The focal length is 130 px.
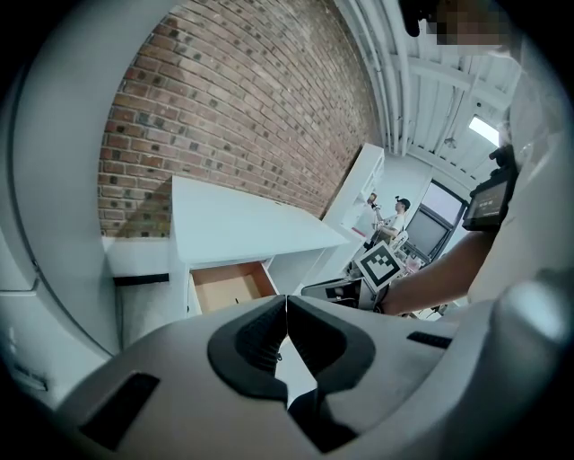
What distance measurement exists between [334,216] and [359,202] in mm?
601

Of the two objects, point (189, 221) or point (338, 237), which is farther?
point (338, 237)

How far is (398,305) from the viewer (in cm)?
17.9

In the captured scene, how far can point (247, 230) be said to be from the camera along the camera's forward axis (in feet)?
1.500

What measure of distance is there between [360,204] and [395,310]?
2339 millimetres

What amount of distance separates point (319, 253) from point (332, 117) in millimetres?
1250

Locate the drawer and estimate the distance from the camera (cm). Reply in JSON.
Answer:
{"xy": [228, 285], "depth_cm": 49.5}

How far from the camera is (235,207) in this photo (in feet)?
1.935

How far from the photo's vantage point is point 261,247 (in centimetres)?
40.3

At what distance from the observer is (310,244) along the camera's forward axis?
2.064 ft

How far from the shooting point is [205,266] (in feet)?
1.139

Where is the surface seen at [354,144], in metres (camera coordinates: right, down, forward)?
(0.917, -1.137, 1.532)

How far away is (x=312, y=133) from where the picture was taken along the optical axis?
3.302 feet

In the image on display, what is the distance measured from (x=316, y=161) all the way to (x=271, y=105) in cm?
70.0

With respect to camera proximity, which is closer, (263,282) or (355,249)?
(263,282)

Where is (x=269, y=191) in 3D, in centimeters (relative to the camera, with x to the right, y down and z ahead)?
(-13.7, -30.4, 107.9)

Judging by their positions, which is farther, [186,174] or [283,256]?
[283,256]

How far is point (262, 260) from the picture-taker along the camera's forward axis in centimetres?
55.1
